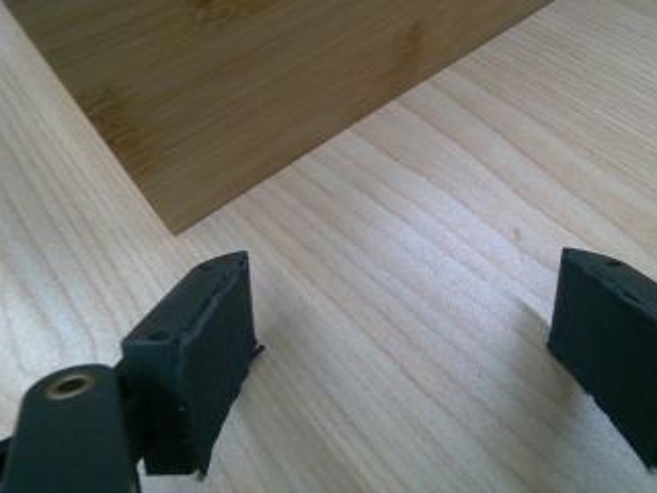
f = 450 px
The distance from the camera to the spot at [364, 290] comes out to 0.11 meters.
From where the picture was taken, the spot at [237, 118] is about 0.11 meters away.
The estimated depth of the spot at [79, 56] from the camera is 0.08 meters.
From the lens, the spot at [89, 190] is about 0.13 meters away.
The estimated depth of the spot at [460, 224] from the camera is 0.12 meters.
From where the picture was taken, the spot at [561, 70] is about 0.14 meters away.
